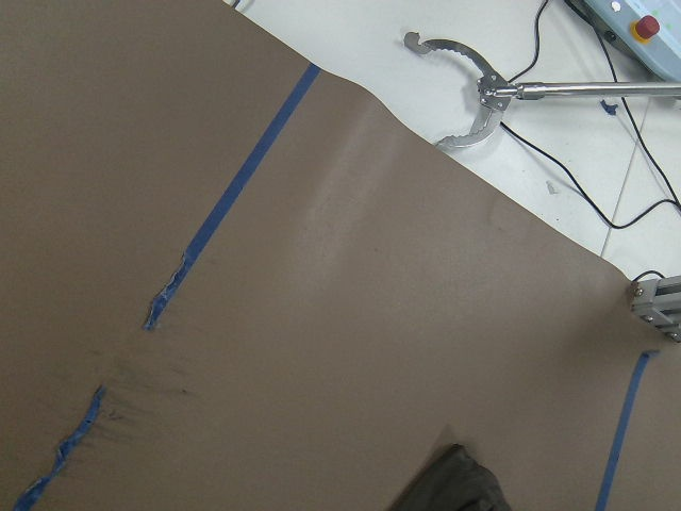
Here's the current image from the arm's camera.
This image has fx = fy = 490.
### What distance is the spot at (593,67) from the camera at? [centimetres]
roughly 68.5 cm

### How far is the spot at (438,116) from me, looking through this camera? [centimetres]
roughly 58.1 cm

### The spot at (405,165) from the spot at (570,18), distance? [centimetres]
roughly 45.1 cm

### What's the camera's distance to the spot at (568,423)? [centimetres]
roughly 42.6 cm

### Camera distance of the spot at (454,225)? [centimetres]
roughly 43.4 cm

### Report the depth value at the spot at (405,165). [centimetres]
roughly 43.1 cm

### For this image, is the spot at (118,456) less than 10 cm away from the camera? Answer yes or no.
no

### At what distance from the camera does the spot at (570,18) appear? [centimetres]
roughly 69.2 cm

